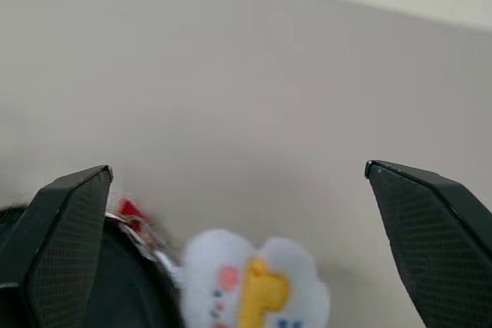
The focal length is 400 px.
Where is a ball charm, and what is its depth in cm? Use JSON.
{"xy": [252, 313], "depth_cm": 15.5}
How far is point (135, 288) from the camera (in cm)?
18.3
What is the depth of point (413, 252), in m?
0.083
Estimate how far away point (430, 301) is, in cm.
7.7
